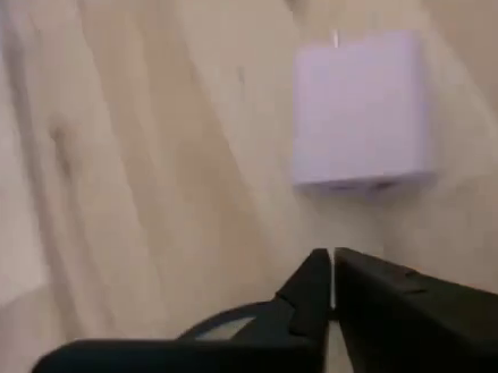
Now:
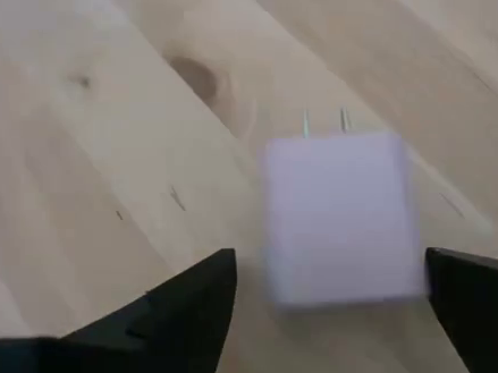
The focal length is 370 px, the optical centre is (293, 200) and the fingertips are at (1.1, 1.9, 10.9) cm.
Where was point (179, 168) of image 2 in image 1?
[251, 55]
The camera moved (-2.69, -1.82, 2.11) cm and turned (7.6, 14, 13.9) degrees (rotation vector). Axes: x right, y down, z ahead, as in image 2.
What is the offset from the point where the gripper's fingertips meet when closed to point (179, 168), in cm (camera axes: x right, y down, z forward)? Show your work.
In image 1: (251, 55)
Lens distortion: small
With the camera's turn undone = (251, 55) rotated by (-7.6, -14, -13.9) degrees = (130, 127)
Shift in x = 130 - 179 = -49 px
Pixels from centre = 130 - 293 = -163 px
Depth = (focal length * move right - pixels from centre * move ahead) / shift = (370 * (-2.69) - (-163) * 2.11) / (-49) = (-995.3 - (-343.93)) / (-49) = -651.37 / (-49) = 13.3 cm
Right of the camera = (x - centre x) * depth / focal length = (179 - 293) * 13.3 / 370 = -4.1 cm
Down from the camera = (y - centre y) * depth / focal length = (168 - 200) * 13.3 / 370 = -1.2 cm
Offset = (right, down, depth) - fingertips = (-4.1, -1.2, 13.3) - (1.1, 1.9, 10.9) = (-5.2, -3.1, 2.4) cm
Is that point where the fingertips would close? no
